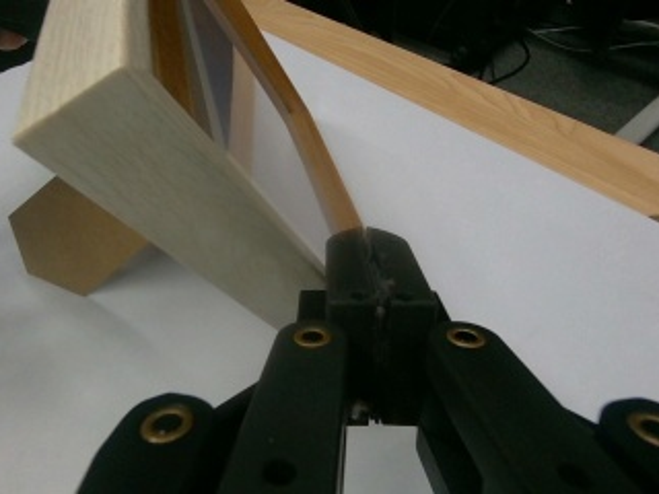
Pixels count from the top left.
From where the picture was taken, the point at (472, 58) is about one hundred fifty-eight centimetres away.
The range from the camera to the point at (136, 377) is twenty-three centimetres.
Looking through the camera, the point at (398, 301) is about eight centimetres away.
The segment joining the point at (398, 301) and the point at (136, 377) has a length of twenty centimetres.
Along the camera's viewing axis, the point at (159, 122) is seven centimetres out.
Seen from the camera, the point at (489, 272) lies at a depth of twenty-seven centimetres.
